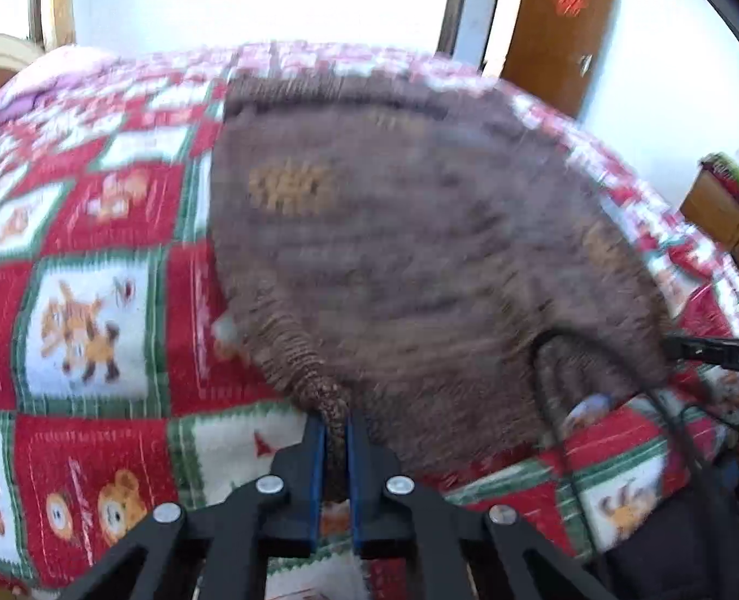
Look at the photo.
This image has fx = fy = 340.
- How far away does the point at (x=512, y=448) sit from the point where this was shot?
A: 3.4 inches
B: 1.3 inches
C: 2.1 inches
D: 5.5 inches
- D
- I need to know which is nearer the camera, the point at (x=300, y=78) or the point at (x=252, y=381).
A: the point at (x=252, y=381)
B: the point at (x=300, y=78)
- A
- How far away does the point at (x=458, y=272) sit from the point where this was shot?
A: 4.2 inches
B: 13.0 inches
C: 2.4 inches
D: 7.4 inches
- D
